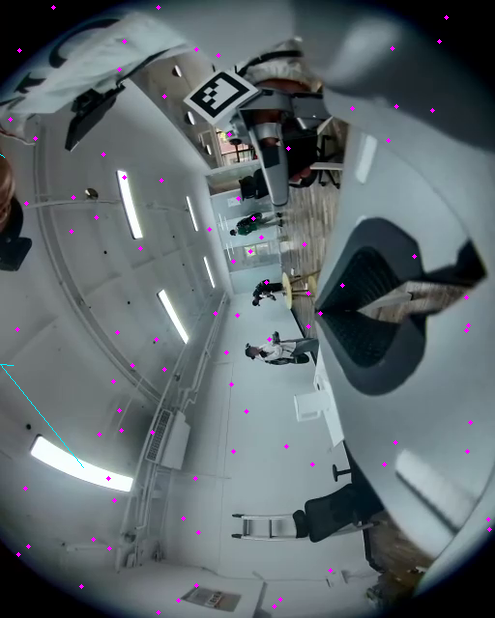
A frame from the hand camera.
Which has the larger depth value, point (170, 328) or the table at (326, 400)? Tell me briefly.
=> Of point (170, 328) and the table at (326, 400), the more distant from the viewpoint is point (170, 328).
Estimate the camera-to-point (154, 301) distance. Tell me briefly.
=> The z-distance from the camera to point (154, 301) is 9.7 ft.
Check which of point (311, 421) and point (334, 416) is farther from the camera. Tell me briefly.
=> When point (311, 421) and point (334, 416) are compared by camera distance, the farther is point (311, 421).
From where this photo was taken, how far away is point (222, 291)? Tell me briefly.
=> The z-distance from the camera to point (222, 291) is 19.7 ft.
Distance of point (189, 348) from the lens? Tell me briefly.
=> Point (189, 348) is at a depth of 11.6 ft.
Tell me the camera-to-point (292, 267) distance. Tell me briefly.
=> Point (292, 267) appears at a camera distance of 12.9 ft.
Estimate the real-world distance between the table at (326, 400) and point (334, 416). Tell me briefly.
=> The Euclidean distance from the table at (326, 400) to point (334, 416) measures 0.4 ft.
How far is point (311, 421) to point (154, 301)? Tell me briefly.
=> Between point (311, 421) and point (154, 301), the distance is 12.7 ft.
